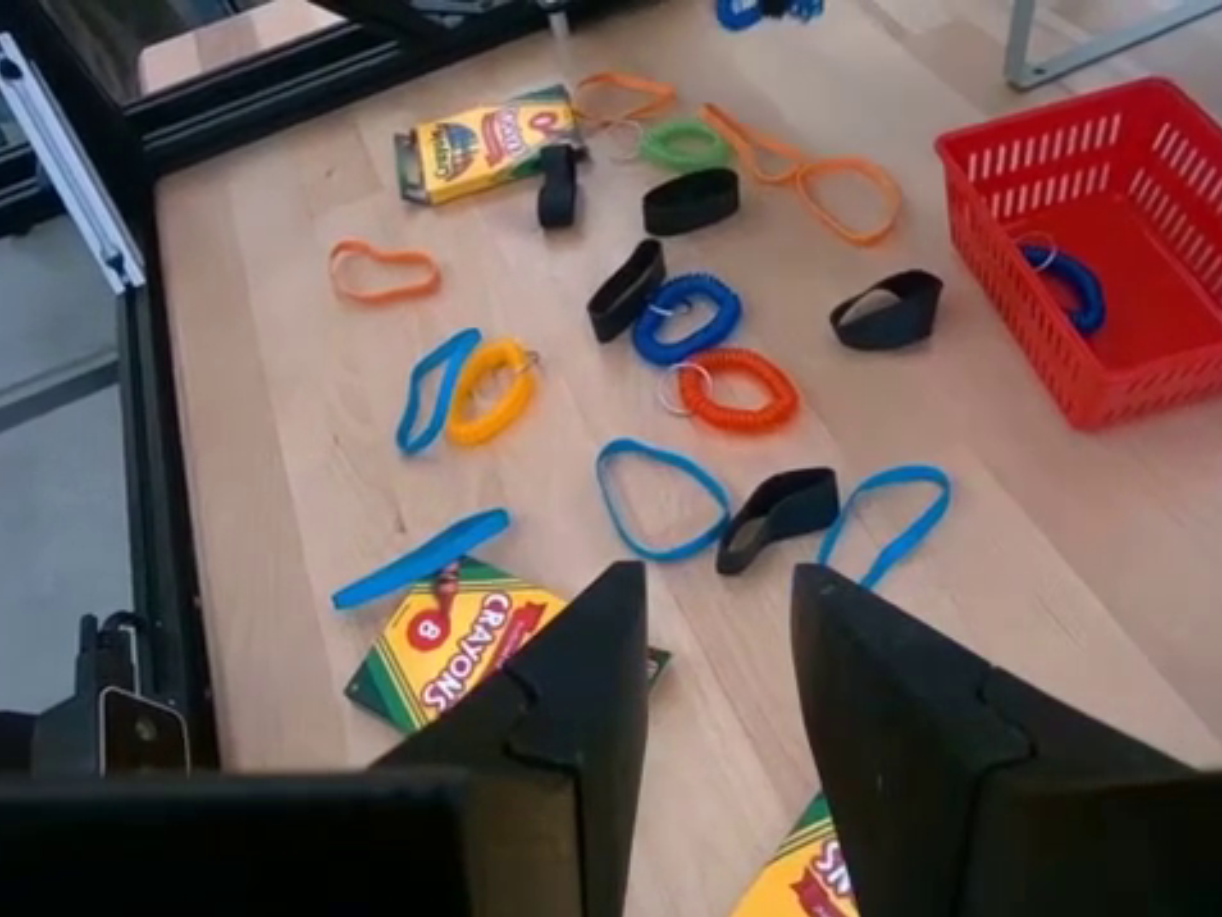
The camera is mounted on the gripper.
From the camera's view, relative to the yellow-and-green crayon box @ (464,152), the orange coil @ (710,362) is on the right.
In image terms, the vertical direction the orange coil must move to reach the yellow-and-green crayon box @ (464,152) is up.
